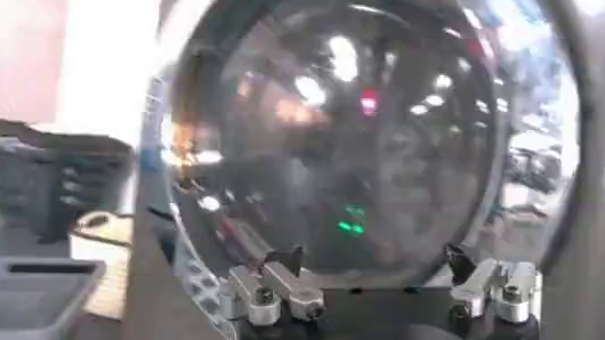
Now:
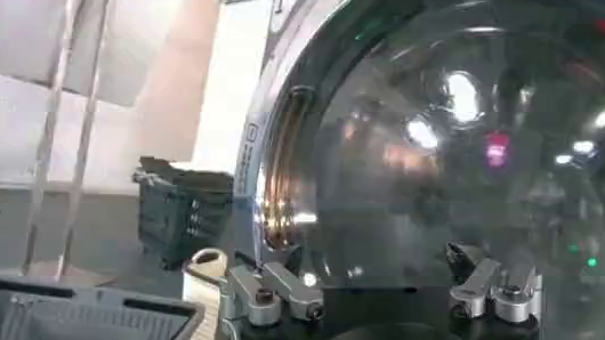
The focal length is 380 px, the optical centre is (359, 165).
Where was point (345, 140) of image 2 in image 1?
[242, 95]
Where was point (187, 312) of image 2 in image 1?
[86, 269]
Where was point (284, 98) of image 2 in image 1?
[186, 57]
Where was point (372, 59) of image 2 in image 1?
[265, 24]
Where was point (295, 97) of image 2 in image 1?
[196, 56]
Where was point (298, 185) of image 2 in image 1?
[203, 135]
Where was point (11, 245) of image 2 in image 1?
out of view
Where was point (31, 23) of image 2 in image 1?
out of view
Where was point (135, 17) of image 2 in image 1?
out of view
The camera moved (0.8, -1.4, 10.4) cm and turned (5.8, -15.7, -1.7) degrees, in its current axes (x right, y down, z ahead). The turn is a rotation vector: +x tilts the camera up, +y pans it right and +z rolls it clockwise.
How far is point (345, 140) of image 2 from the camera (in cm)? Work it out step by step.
Same point in image 1: (242, 95)
Lens distortion: small
With the camera's turn undone = (242, 95) rotated by (-5.8, 15.7, 1.7) degrees = (352, 135)
Disparity in x = 352 - 345 = 7 px, too small to triangulate
Depth by eye ≈ 47.0 cm
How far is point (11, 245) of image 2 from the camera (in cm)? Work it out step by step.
Same point in image 1: out of view, so can't triangulate
Depth by eye ≈ 160.1 cm
